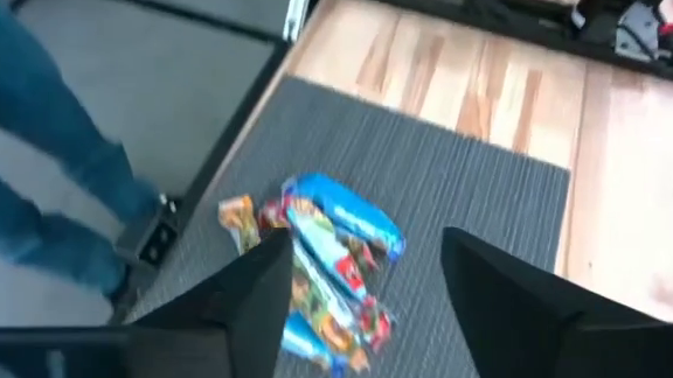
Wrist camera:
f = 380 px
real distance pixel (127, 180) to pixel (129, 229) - 899 mm
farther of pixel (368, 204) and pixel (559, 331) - pixel (368, 204)
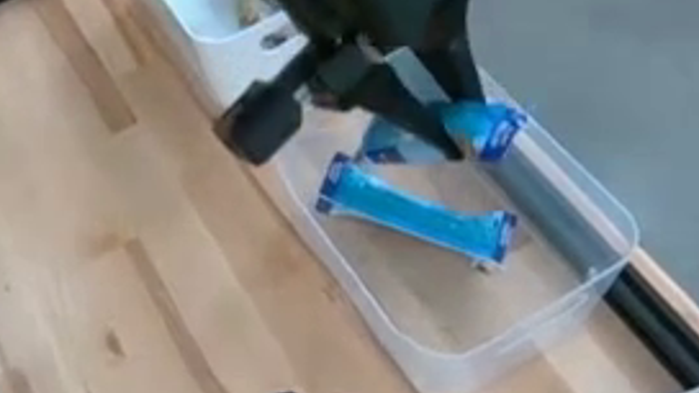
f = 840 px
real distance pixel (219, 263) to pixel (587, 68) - 1354 mm
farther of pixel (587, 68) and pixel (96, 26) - pixel (587, 68)
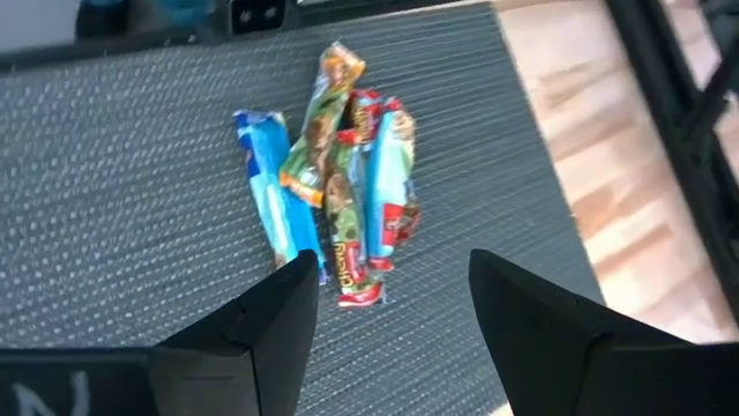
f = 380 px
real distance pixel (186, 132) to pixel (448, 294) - 240 mm
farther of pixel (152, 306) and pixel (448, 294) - pixel (448, 294)
